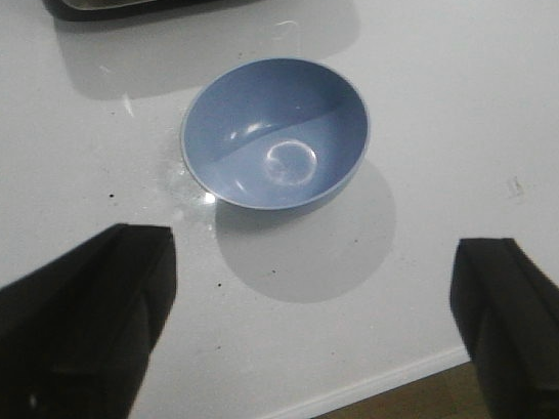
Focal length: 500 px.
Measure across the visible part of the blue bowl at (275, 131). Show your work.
True size ≈ 13.2 cm
Edges: (181, 134), (368, 134)
Size in pixels = 368 − 181 = 187 px
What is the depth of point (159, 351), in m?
0.33
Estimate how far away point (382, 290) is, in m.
0.34
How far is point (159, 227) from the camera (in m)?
0.11
